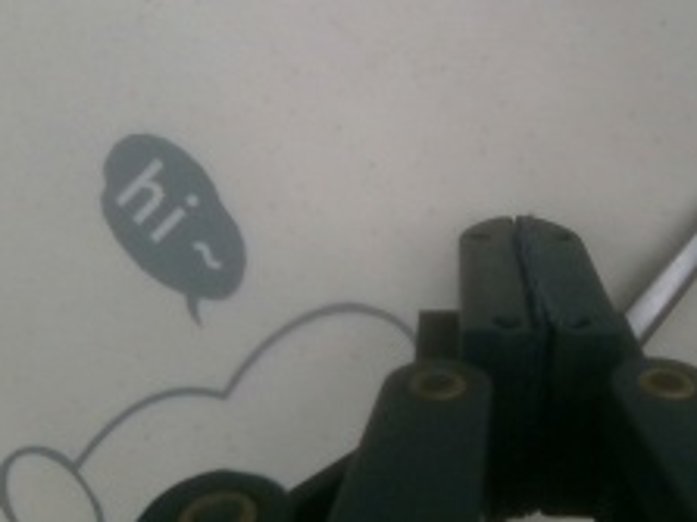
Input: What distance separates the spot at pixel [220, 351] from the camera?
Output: 11.8cm
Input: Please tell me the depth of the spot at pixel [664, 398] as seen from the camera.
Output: 6.3cm
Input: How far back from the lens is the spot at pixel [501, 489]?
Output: 7.5cm
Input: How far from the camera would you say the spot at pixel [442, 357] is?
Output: 8.0cm
